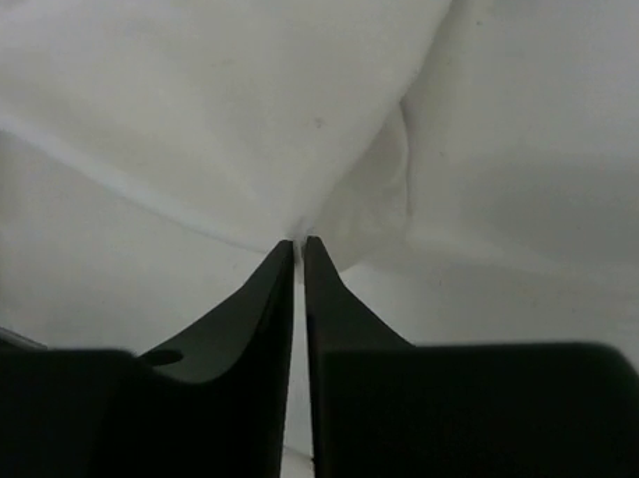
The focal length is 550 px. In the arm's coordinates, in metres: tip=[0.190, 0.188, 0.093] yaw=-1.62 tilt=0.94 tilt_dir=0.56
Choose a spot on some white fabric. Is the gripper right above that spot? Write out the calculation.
White fabric: at (205, 38)
Going straight down, the gripper lands at: (433, 204)
Gap right in the picture: about -0.119 m
Gap up in the picture: about 0.070 m
Picture right, in the arm's axes = (cos(yaw), sin(yaw)) = (cos(-1.62), sin(-1.62)) = (-0.049, -0.999)
Picture up, in the arm's axes = (-sin(yaw), cos(yaw)) = (0.999, -0.049)
Move = gap right * picture right + gap up * picture up = -0.119 * (-0.049, -0.999) + 0.070 * (0.999, -0.049) = (0.076, 0.115) m
Target = tip + move = (0.190, 0.188) + (0.076, 0.115) = (0.266, 0.303) m
Length of the move = sqrt(0.076^2 + 0.115^2) = 0.138 m
Lined up (within 0.02 m)? 0.138 >= 0.02, so no
